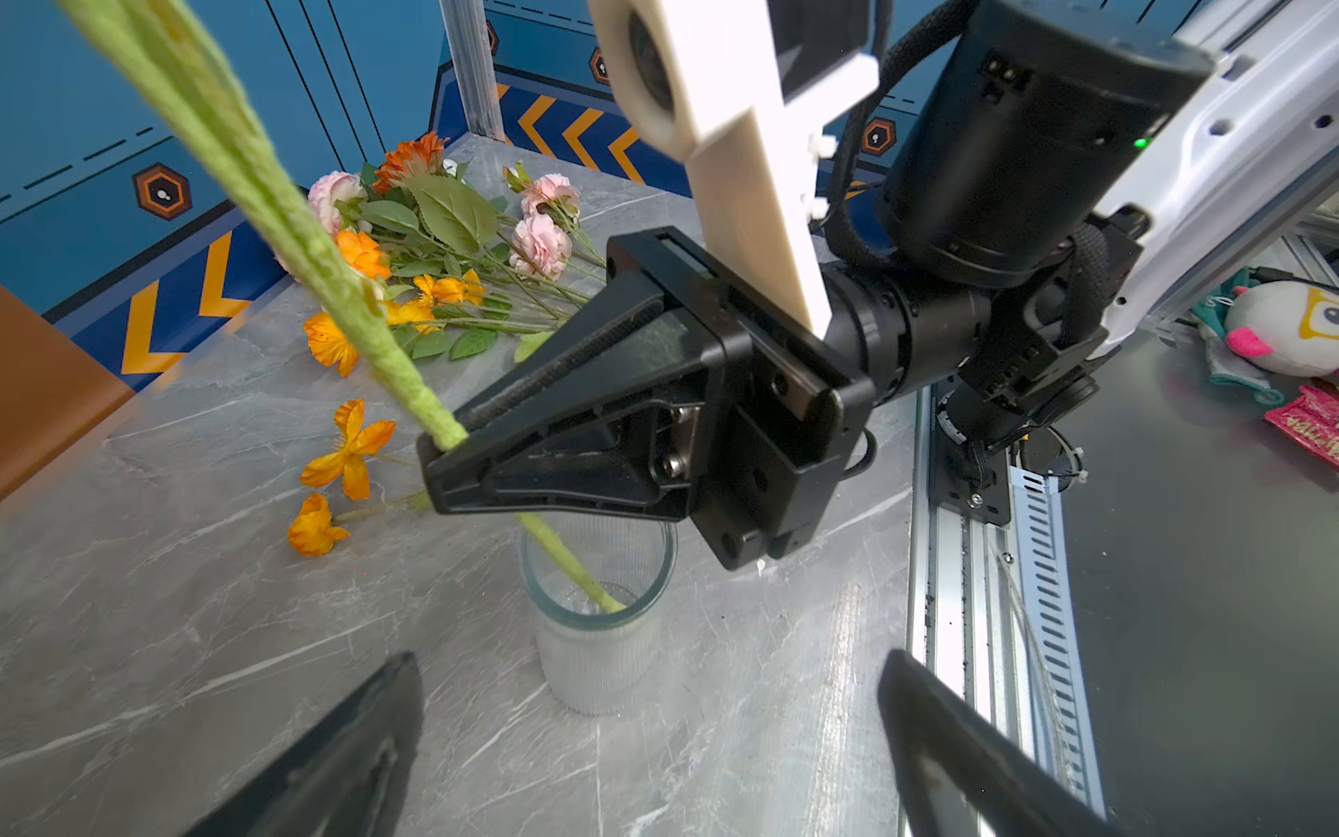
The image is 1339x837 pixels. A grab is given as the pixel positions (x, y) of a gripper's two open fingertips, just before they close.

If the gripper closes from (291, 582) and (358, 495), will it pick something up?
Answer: No

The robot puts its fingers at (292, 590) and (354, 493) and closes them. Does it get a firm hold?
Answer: No

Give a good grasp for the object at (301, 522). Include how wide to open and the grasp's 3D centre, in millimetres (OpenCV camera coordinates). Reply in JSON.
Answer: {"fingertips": [[301, 488], [354, 564]], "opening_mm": 88, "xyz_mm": [-266, 88, 384]}

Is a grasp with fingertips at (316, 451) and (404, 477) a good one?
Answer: Yes

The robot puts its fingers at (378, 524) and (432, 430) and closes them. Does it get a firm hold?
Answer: No

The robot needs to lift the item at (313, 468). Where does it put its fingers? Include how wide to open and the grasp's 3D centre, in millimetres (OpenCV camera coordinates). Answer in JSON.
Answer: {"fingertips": [[331, 426], [386, 473]], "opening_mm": 70, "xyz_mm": [-240, 30, 383]}

